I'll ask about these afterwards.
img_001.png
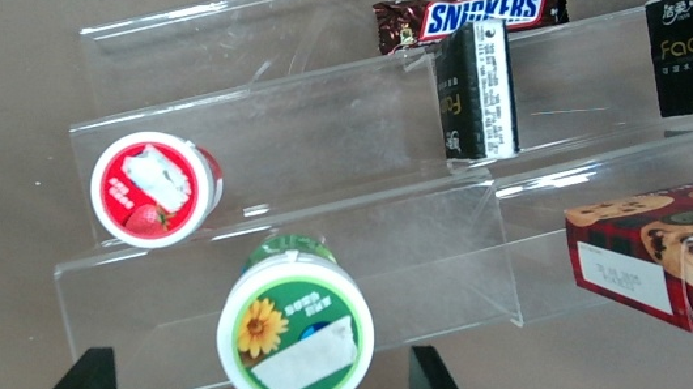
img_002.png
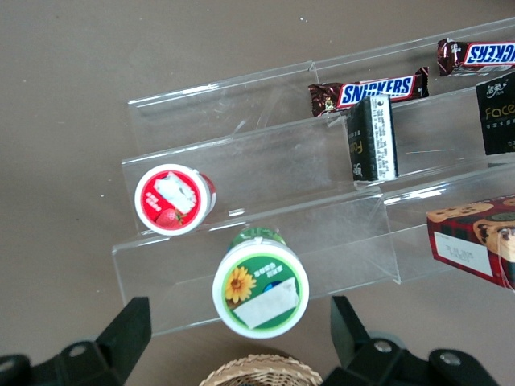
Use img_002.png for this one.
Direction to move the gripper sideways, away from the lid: right.
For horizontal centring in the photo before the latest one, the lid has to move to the right.
